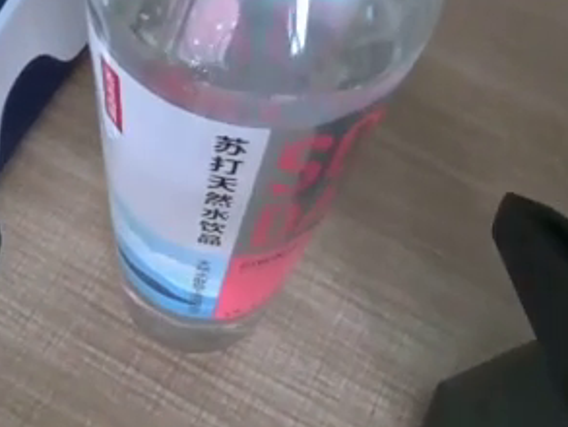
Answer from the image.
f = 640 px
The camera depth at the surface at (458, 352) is 25 cm.
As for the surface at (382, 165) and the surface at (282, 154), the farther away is the surface at (382, 165).
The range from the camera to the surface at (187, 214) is 13 cm.
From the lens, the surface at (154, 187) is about 12 cm away.
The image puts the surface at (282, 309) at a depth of 24 cm.
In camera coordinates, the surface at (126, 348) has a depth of 22 cm.
